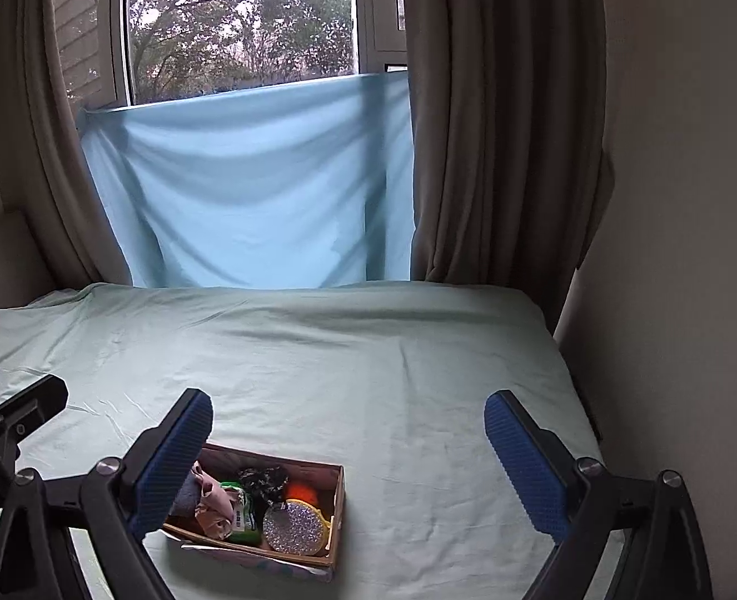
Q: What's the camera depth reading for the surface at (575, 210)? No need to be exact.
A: About 32 inches.
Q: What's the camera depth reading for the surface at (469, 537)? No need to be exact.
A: About 17 inches.
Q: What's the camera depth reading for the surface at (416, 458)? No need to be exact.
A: About 22 inches.
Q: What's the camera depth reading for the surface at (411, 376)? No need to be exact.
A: About 28 inches.
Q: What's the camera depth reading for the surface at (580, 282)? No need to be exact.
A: About 35 inches.
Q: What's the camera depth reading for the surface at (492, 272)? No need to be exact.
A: About 39 inches.
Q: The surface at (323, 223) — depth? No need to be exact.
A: About 43 inches.
